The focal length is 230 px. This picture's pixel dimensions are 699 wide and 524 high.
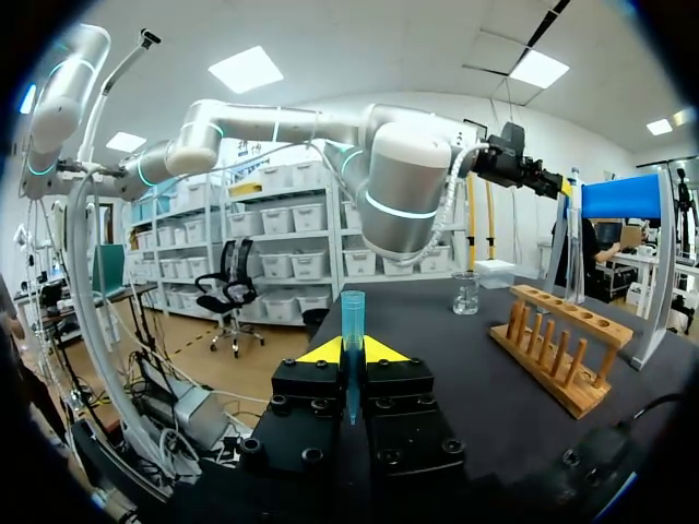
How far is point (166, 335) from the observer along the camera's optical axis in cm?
178.9

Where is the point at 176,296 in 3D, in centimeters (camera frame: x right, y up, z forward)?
(-230.8, -53.9, 231.2)

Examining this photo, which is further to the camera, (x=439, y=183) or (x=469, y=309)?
(x=469, y=309)

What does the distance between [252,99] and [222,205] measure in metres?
1.373

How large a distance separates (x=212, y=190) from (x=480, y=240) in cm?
301.5

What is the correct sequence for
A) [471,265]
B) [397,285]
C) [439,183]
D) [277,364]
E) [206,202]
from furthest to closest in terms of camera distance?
[206,202] > [471,265] > [277,364] > [397,285] > [439,183]

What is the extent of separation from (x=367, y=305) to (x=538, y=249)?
2.729m

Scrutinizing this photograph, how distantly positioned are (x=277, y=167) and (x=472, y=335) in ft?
6.908

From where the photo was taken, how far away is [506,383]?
0.659 feet

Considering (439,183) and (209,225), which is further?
(209,225)

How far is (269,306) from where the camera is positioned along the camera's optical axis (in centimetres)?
206.4

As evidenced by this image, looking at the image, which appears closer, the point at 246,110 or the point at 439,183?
the point at 439,183

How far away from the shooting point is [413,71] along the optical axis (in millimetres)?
1812

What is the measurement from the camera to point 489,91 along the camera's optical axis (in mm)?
1922

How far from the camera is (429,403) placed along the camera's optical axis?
0.068 meters

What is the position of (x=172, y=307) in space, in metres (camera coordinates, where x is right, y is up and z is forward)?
(-2.472, -0.712, 2.355)

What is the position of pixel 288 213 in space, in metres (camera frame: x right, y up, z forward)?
(-0.595, 0.380, 2.032)

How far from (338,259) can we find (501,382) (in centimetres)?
181.4

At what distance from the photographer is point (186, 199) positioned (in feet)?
7.231

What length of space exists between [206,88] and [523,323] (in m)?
3.017

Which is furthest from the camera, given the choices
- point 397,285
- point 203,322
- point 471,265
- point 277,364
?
point 203,322

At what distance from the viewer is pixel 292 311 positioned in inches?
81.51

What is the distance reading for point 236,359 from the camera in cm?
154.2
